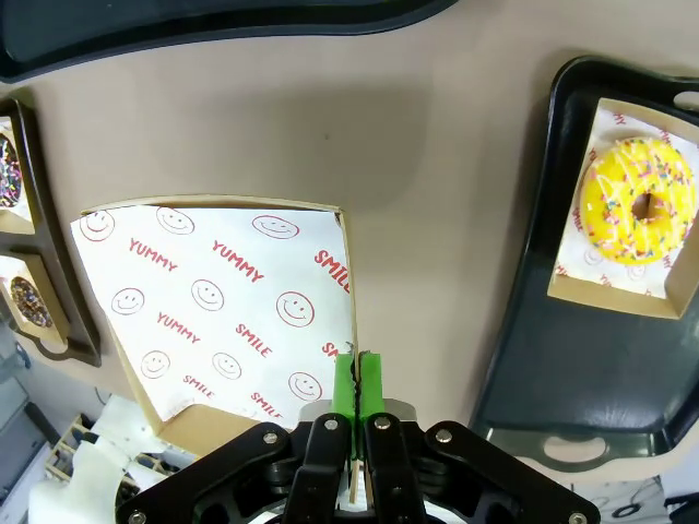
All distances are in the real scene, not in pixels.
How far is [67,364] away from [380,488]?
2.334ft

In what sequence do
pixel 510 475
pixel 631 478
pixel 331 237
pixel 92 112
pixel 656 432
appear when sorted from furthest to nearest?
pixel 631 478 → pixel 656 432 → pixel 92 112 → pixel 331 237 → pixel 510 475

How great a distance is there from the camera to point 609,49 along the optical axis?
192 millimetres

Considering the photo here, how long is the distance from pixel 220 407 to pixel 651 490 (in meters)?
2.812

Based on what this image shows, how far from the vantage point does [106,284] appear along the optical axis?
0.168m

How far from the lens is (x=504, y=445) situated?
15.05 inches

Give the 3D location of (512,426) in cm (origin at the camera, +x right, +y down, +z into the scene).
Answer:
(17.3, 17.0, 38.7)

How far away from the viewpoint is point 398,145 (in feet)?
0.866

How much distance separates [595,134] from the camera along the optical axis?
20.8 centimetres

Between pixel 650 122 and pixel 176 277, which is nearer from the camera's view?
pixel 176 277

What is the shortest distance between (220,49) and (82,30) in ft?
0.517

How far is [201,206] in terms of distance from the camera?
0.448ft

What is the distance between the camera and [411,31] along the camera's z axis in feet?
0.721

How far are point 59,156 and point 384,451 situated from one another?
0.439 metres

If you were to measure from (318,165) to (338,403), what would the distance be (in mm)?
207

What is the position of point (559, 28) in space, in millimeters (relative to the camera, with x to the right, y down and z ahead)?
(131, -155, 196)

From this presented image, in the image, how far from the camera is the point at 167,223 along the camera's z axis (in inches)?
5.59

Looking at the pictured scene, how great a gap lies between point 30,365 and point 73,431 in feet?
2.300

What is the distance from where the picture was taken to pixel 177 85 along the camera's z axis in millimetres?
271

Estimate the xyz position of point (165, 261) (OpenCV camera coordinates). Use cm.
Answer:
(-7.9, -0.4, 15.3)

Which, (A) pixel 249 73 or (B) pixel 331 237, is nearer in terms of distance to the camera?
(B) pixel 331 237

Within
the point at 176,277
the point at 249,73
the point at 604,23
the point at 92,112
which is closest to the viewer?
the point at 176,277
